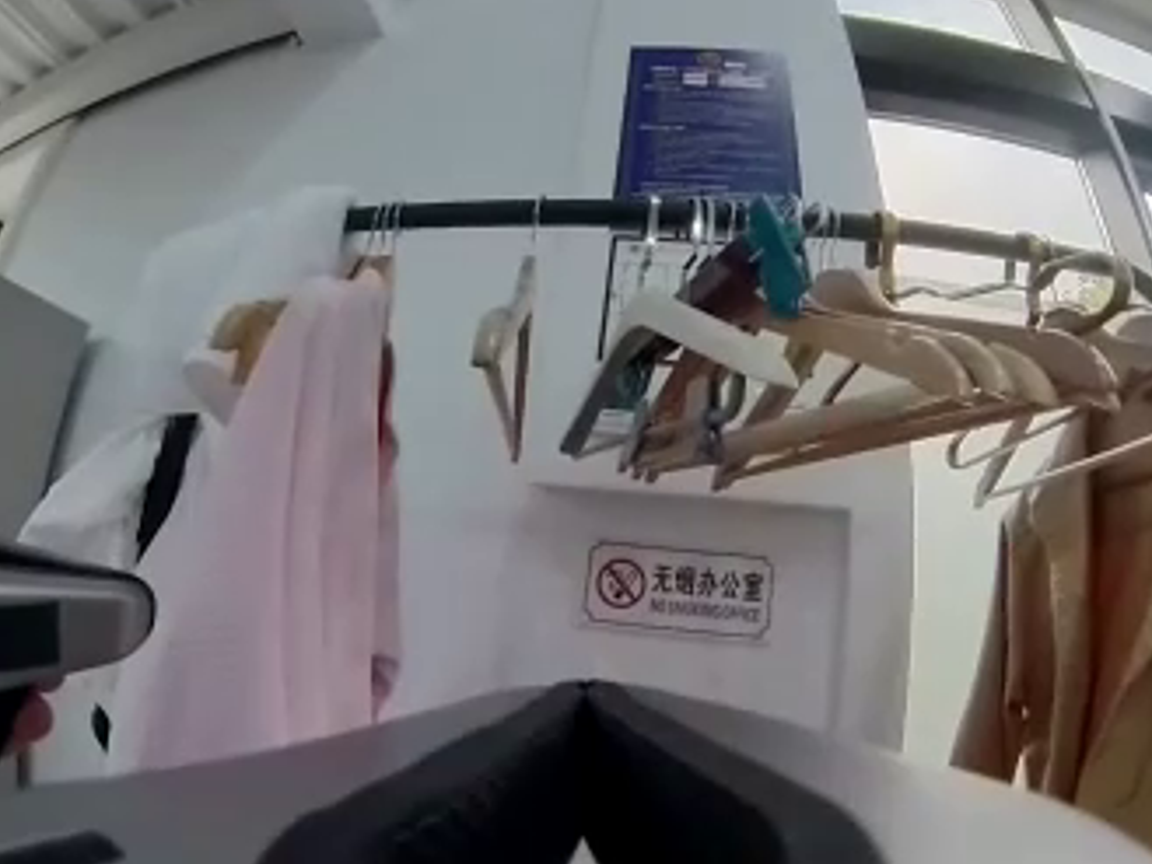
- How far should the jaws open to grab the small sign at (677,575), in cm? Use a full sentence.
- In reality, the small sign at (677,575) is 11.2 centimeters wide.
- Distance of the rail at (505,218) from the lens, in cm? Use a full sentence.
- The distance between the lens and the rail at (505,218) is 46.6 centimeters.
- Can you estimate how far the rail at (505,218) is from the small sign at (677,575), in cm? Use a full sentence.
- The distance separating the small sign at (677,575) and the rail at (505,218) is roughly 48.9 centimeters.
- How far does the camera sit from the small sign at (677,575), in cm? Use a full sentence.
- The distance from the camera to the small sign at (677,575) is 68.3 centimeters.
